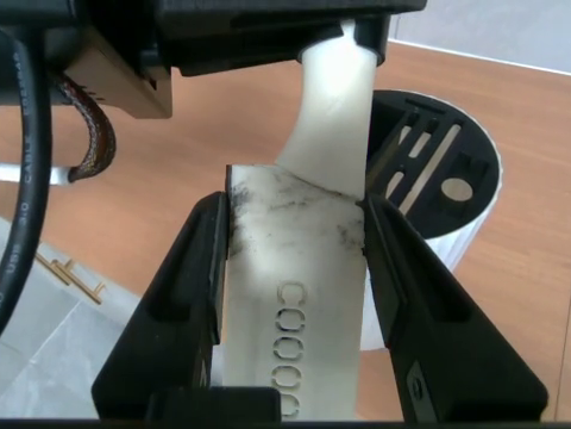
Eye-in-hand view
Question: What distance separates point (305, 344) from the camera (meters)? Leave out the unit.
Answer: 0.12

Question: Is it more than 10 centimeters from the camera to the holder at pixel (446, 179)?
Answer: yes

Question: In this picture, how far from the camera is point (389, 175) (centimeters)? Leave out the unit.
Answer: 28

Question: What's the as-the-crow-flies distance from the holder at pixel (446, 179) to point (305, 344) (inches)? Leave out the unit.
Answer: 8

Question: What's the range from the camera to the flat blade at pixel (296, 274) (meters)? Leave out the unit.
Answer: 0.12

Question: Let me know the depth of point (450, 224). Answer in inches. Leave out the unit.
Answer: 10

